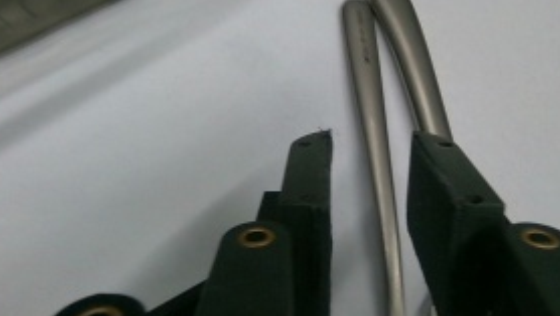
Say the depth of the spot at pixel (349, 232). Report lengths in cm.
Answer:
13.2
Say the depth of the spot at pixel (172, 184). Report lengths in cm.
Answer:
13.7
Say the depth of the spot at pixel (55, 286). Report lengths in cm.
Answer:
12.2
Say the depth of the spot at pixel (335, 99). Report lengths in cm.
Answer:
15.6
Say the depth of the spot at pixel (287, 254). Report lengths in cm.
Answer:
6.7
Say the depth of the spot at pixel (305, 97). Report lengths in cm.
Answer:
15.6
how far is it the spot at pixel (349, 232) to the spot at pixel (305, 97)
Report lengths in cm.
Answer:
5.2
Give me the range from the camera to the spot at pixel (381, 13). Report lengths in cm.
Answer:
17.4
